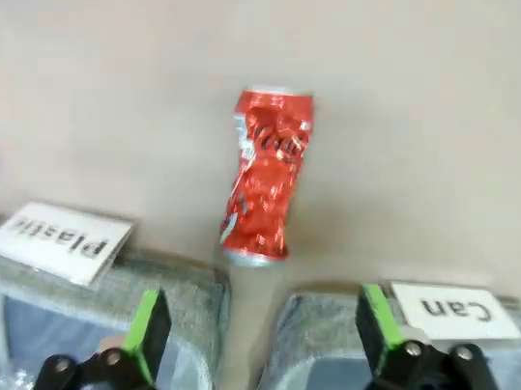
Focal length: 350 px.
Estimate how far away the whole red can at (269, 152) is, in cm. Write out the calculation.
Physical size ≈ 12.1 cm
Edge pixels: (256, 265), (277, 88)
Size in pixels = √((277 − 256)² + (265 − 88)²) = 178 px
Distance = focal length × physical size / size in pixels = 350 × 12.1 / 178 = 23.8 cm
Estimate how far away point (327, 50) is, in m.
0.256
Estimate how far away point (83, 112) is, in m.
0.273
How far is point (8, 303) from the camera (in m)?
0.301
